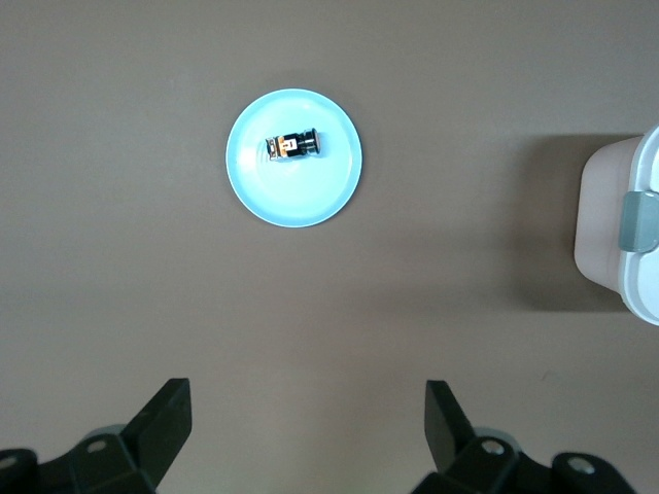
<question>Looking at the image, are the gripper's fingertips to the left or to the right of the orange switch?
[A] left
[B] right</question>
<answer>B</answer>
<question>Is the light blue plate near (330, 197) within the 0.18 m mark from the gripper's fingertips when measured in a straight line?
[A] Yes
[B] No</question>
<answer>B</answer>
